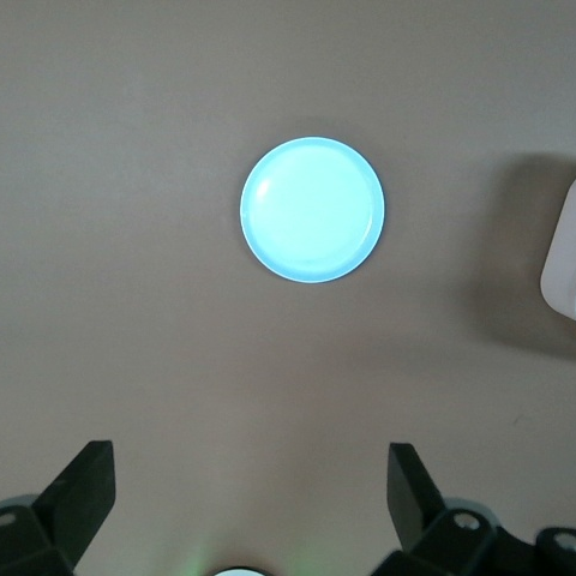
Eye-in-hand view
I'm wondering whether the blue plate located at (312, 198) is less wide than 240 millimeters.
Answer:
Yes
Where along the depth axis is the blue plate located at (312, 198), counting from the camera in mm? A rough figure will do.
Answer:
612 millimeters
